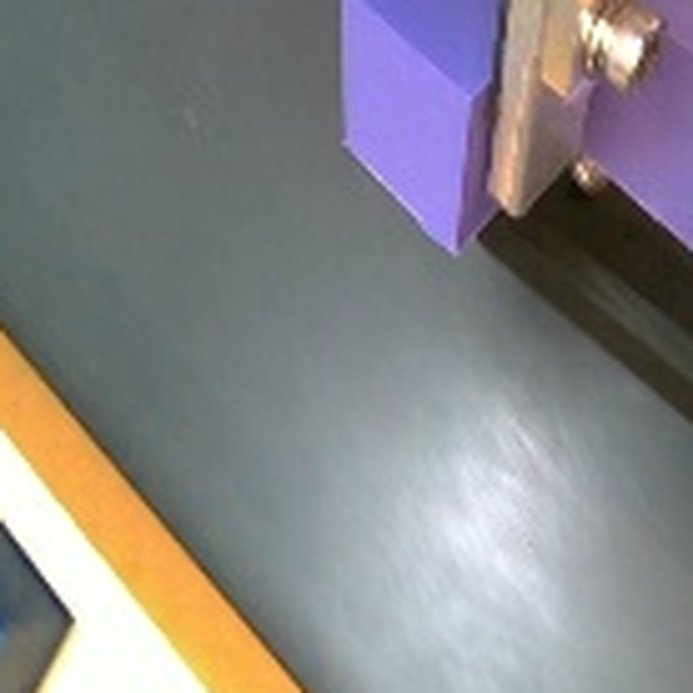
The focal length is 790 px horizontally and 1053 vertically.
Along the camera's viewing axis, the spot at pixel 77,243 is 0.31 metres out.
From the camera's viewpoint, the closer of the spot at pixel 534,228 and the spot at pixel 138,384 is the spot at pixel 534,228.
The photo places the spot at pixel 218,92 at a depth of 0.30 metres.
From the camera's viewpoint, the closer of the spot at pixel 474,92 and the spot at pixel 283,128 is the spot at pixel 474,92.
